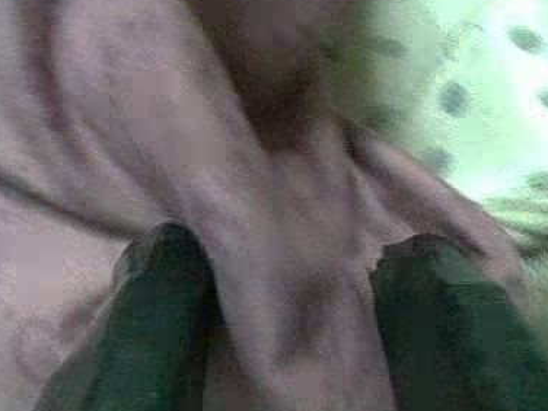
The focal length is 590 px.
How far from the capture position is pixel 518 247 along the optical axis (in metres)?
0.103

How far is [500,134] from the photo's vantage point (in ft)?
0.369

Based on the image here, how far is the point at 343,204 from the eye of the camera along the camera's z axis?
0.106 m

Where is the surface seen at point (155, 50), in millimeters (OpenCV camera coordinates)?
(-17, -21, 82)

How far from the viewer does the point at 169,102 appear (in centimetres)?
8.0

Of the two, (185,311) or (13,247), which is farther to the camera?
(13,247)

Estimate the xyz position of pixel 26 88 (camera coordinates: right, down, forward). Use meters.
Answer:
(-0.041, -0.020, 0.099)

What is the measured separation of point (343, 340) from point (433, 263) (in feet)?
0.065

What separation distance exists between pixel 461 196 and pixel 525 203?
0.011 meters

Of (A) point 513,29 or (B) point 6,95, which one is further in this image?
(A) point 513,29

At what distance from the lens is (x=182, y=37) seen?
0.082 meters

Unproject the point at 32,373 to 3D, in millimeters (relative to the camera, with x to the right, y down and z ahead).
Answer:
(-41, 29, 98)

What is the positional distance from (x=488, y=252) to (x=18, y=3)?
0.089 meters

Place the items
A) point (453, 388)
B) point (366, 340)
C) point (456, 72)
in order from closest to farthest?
point (453, 388) < point (366, 340) < point (456, 72)

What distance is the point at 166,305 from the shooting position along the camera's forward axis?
67 mm

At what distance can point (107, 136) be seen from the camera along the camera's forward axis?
0.094 meters

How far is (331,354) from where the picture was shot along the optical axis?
0.092m

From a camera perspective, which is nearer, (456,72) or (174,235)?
(174,235)

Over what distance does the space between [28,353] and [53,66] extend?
0.049 meters

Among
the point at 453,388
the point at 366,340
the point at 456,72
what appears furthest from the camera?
the point at 456,72

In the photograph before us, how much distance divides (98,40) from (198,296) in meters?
0.044

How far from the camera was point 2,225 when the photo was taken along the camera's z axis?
106mm

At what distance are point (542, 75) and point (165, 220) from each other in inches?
3.11
